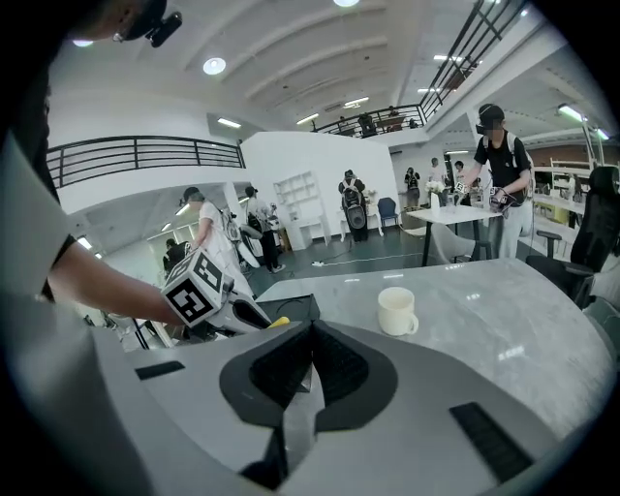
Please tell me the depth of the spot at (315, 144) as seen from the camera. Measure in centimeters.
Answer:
315.7
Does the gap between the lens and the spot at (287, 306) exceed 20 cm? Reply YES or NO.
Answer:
YES.
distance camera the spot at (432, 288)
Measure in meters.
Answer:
0.394
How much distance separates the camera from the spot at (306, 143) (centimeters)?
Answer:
319.1
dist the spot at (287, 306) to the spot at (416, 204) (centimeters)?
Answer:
572.0
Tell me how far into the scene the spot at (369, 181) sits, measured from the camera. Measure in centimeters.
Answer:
318.0
